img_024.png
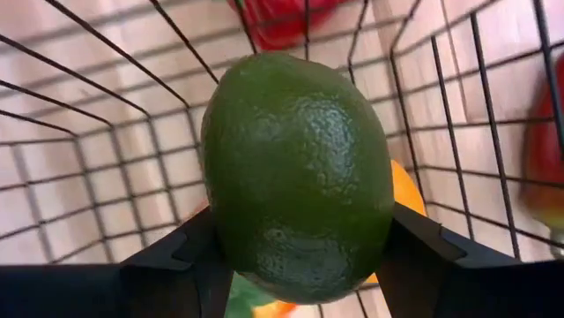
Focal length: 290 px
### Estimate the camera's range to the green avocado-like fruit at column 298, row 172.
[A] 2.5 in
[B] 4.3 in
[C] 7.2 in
[A]

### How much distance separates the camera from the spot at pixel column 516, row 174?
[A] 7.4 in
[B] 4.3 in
[A]

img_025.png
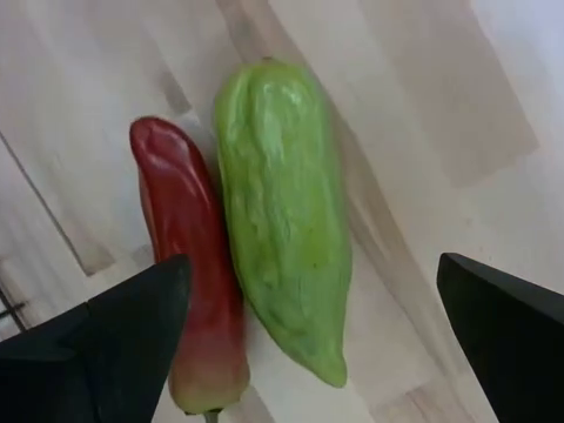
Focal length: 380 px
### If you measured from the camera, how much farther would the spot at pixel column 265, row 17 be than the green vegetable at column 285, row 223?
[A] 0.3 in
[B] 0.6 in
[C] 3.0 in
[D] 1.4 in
[D]

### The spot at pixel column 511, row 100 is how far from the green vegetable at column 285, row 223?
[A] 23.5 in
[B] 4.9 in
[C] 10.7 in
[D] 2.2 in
[B]

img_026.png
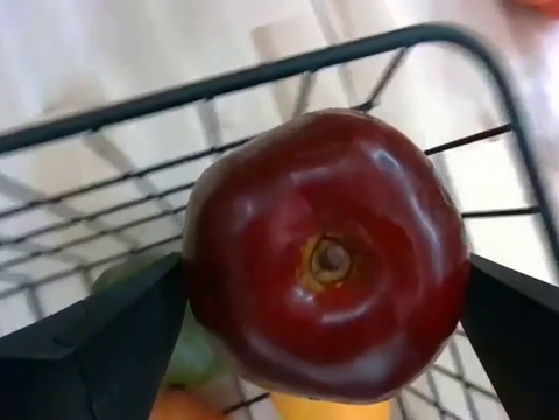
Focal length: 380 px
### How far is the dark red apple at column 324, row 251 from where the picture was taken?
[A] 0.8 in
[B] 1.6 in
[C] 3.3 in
[C]

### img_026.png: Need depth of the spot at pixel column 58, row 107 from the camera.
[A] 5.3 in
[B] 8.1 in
[B]

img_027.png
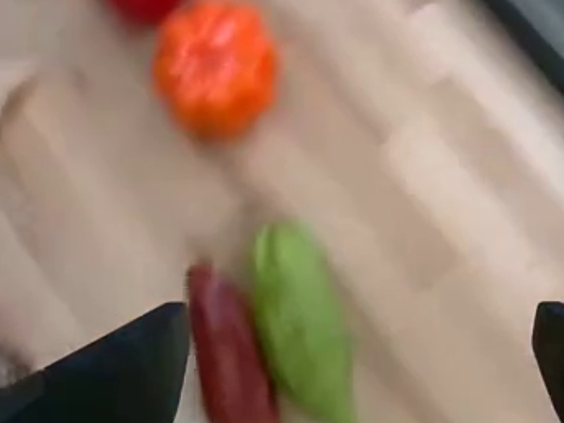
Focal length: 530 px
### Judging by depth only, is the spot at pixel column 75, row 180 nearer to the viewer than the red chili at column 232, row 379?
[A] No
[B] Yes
[A]

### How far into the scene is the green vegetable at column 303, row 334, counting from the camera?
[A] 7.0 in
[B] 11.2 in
[B]

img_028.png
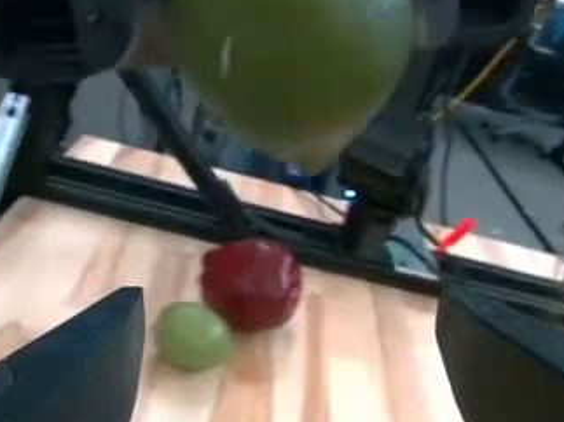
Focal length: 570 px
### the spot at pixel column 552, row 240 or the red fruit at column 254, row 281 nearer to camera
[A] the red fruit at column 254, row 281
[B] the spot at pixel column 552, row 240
[A]

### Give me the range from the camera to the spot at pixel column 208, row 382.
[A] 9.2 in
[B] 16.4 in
[B]

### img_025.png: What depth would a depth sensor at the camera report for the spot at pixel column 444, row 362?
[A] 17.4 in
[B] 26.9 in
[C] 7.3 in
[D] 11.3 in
[C]

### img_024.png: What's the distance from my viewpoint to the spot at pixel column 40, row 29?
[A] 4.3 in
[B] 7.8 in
[B]

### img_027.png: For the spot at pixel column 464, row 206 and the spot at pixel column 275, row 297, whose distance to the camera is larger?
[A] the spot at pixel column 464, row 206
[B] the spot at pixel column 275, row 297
[A]

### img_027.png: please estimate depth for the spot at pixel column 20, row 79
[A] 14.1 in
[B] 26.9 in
[A]

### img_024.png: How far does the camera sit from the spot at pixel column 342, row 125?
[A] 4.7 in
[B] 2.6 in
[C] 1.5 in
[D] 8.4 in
[B]

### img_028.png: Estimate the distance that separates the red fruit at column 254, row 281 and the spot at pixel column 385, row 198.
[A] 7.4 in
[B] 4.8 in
[A]

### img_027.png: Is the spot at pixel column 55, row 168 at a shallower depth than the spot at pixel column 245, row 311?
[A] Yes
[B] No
[B]

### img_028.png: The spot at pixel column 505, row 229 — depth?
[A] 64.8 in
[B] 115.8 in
[B]

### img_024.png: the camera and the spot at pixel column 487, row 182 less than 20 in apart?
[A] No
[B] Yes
[B]

